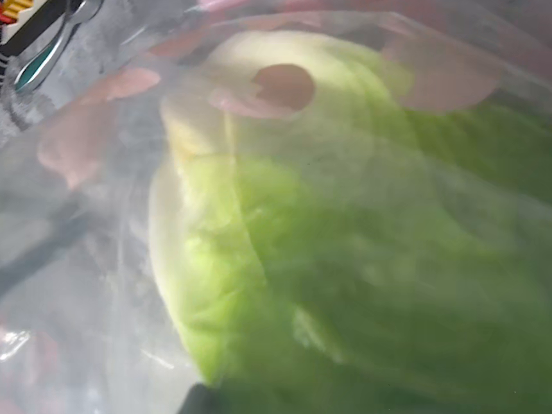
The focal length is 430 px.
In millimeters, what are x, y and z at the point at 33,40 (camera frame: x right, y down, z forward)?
(-235, -151, 404)

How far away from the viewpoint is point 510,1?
15.2 centimetres

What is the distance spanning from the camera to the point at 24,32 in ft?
1.330

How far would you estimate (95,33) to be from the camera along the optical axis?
1.119ft

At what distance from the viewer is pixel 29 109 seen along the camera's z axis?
0.411 meters

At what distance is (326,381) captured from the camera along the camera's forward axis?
124 mm

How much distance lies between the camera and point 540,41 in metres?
0.146

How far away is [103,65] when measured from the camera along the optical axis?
327 millimetres

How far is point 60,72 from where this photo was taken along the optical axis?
37.3cm

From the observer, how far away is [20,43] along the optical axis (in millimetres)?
418
